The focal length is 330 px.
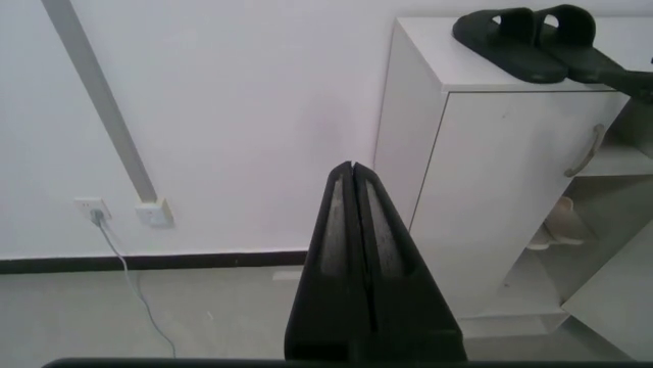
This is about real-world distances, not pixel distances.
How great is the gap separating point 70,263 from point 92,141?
46.7 cm

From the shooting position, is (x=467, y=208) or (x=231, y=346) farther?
(x=231, y=346)

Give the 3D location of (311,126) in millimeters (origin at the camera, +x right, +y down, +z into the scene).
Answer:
(-27, -129, 706)

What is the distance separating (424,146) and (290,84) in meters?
0.313

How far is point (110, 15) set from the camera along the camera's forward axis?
21.22 inches

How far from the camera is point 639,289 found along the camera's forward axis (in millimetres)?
643

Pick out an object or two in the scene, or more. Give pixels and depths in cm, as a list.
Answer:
- slippers (531, 30): 44.2 cm

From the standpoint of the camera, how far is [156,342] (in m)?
0.858

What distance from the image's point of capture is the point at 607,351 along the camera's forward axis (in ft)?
2.979

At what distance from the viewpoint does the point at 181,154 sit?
728mm

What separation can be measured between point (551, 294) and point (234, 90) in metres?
0.905

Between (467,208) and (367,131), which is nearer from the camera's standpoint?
(467,208)

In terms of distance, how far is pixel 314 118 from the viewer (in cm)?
69.3

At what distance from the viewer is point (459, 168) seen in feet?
1.507

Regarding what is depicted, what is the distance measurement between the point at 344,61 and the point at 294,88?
0.108 m

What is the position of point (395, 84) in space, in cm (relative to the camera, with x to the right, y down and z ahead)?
(12.3, -17.8, 57.5)

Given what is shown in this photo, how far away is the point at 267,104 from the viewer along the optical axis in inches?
26.25

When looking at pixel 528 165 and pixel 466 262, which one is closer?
pixel 528 165
